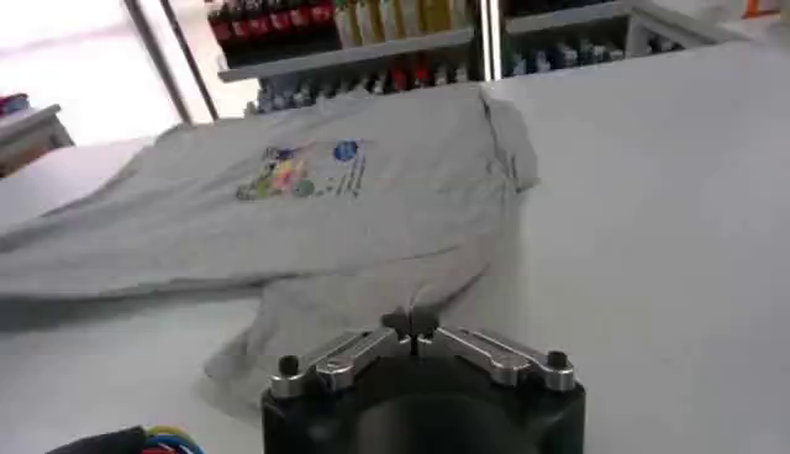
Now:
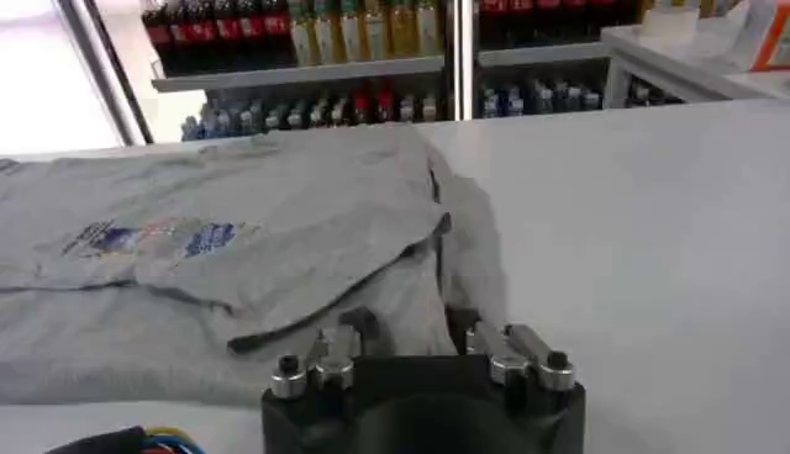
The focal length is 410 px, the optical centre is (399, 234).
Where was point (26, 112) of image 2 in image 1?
[106, 112]
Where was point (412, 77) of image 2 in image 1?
[444, 50]
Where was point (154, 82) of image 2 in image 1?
[220, 73]
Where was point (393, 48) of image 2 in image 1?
[425, 25]
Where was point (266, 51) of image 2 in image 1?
[313, 38]
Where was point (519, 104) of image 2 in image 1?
[546, 66]
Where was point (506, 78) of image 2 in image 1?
[533, 43]
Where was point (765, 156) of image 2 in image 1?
[721, 86]
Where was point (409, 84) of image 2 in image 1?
[441, 57]
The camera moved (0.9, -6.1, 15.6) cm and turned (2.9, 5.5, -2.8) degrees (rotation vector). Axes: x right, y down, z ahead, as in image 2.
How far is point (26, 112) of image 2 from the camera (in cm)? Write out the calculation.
Same point in image 1: (106, 112)
Lens distortion: small
Corrected for the turn = (106, 112) rotated by (-2.9, -5.5, 2.8) degrees = (54, 110)
Shift in x = 54 - 26 = 28 px
Pixels from centre = 54 - 399 = -345 px
Depth = (focal length × move right - pixels from centre × move ahead) / shift = (410 × 0.9 - (-345) × 15.6) / 28 = (369 - (-5382)) / 28 = 5751 / 28 = 205.4 cm
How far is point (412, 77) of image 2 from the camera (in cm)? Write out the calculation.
Same point in image 1: (444, 50)
Lens distortion: small
Corrected for the turn = (444, 50) rotated by (-2.9, -5.5, 2.8) degrees = (412, 77)
Shift in x = 412 - 412 = 0 px, too small to triangulate
Depth by eye ≈ 136.8 cm
